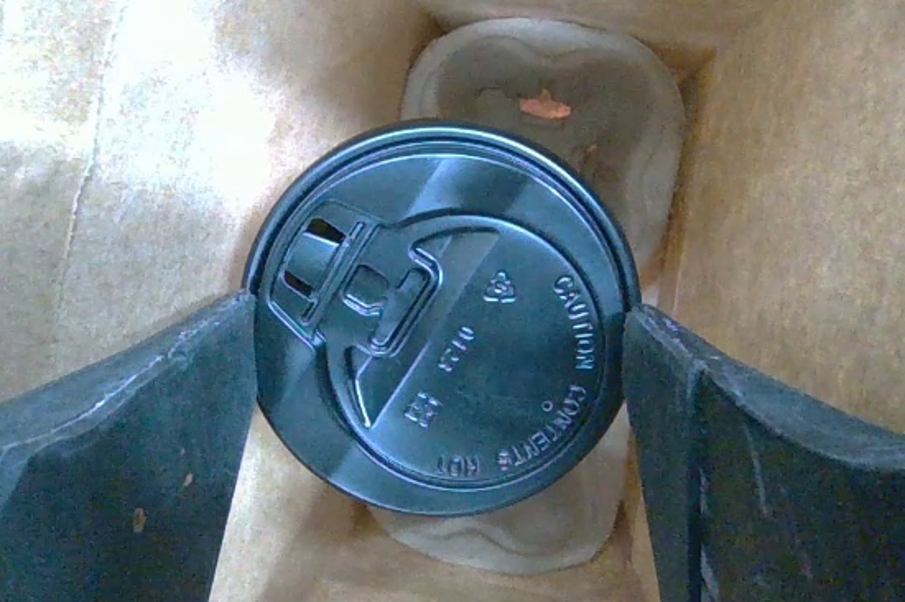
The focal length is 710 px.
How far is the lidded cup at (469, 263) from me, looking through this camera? 135 millimeters
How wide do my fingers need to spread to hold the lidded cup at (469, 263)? 74 millimeters
